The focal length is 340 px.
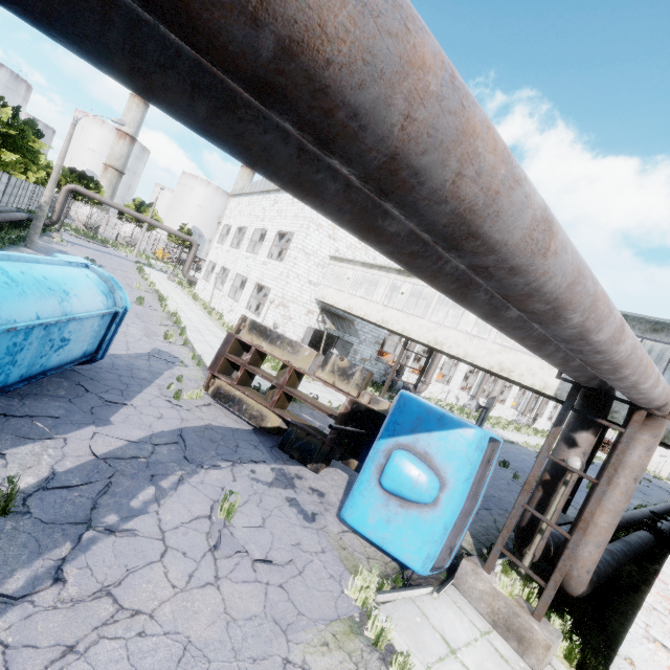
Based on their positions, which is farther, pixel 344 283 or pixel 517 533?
pixel 344 283

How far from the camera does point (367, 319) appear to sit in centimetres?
1822

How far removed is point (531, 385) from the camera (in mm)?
11297

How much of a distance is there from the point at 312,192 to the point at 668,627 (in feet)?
27.0

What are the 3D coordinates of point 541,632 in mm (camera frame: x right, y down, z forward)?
(3525, 5077, 5711)

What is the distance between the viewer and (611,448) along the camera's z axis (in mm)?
6617

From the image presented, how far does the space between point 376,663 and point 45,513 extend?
16.6ft

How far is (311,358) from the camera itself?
33.3 feet

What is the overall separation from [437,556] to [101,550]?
5358 millimetres

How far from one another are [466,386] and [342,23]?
4526cm

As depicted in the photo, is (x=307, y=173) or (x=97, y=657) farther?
(x=97, y=657)

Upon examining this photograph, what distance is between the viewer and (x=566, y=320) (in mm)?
2688

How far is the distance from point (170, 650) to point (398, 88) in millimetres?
5499

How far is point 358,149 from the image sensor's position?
4.36 feet

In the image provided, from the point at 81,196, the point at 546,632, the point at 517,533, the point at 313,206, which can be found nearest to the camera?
the point at 313,206

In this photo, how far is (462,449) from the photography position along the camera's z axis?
20.1 ft

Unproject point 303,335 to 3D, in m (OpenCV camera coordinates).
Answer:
(-2.15, 0.04, 22.55)

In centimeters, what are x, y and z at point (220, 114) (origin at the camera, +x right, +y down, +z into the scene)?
(-58, -112, 170)

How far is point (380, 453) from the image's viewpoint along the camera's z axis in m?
6.52

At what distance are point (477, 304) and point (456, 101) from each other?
244cm

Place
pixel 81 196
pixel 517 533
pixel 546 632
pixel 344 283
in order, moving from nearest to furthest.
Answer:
1. pixel 546 632
2. pixel 517 533
3. pixel 344 283
4. pixel 81 196

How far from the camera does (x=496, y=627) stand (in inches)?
243

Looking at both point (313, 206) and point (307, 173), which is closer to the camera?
point (307, 173)
